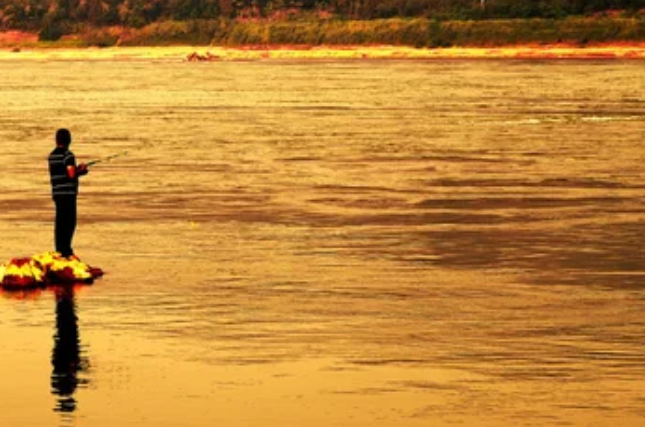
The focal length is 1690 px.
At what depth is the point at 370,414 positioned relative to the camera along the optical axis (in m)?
13.5

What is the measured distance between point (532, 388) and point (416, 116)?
46.3 metres

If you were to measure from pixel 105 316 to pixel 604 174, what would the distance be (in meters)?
20.8

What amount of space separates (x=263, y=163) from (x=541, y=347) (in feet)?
81.8

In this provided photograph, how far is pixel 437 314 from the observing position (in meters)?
18.6

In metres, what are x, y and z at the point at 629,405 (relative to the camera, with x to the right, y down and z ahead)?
(2.49, 1.56, 13.86)

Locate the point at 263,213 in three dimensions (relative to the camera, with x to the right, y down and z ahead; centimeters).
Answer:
(-103, 0, 2950)

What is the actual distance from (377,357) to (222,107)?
5404cm

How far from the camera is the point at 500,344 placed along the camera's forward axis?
54.9 ft

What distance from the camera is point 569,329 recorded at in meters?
17.6

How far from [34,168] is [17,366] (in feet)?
81.8

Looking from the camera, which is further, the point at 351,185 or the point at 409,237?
the point at 351,185

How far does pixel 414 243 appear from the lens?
82.6 feet

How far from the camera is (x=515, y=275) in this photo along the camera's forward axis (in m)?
21.8

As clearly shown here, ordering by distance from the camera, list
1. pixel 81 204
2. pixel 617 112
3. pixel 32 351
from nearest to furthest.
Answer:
pixel 32 351
pixel 81 204
pixel 617 112

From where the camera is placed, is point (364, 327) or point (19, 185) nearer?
point (364, 327)

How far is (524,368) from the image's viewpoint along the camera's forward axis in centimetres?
1543

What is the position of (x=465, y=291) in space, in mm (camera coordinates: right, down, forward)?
(1703, 936, 20284)

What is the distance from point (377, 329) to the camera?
17.6m

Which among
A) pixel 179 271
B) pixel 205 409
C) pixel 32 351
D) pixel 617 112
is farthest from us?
pixel 617 112

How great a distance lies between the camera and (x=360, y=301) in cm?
1950

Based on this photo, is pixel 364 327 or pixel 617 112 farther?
pixel 617 112

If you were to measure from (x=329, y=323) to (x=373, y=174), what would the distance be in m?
20.0
